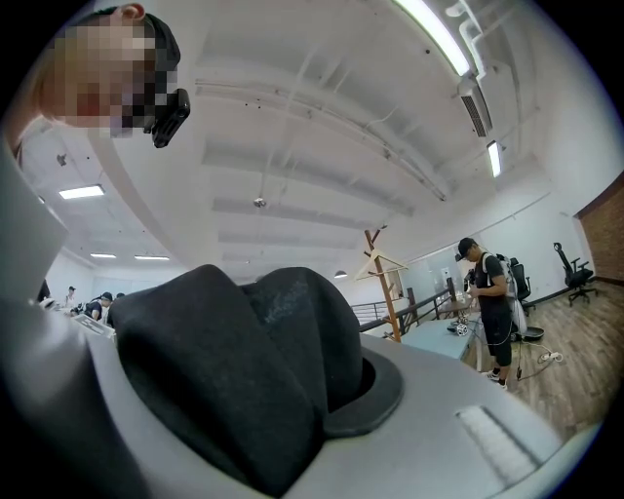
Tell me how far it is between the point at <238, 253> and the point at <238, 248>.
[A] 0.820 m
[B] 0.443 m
[B]
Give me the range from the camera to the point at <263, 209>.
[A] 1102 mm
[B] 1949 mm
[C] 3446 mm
[C]
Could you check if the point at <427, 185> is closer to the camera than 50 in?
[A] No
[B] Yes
[A]
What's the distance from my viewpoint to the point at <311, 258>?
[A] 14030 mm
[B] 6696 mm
[B]
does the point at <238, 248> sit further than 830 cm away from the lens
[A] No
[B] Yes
[A]
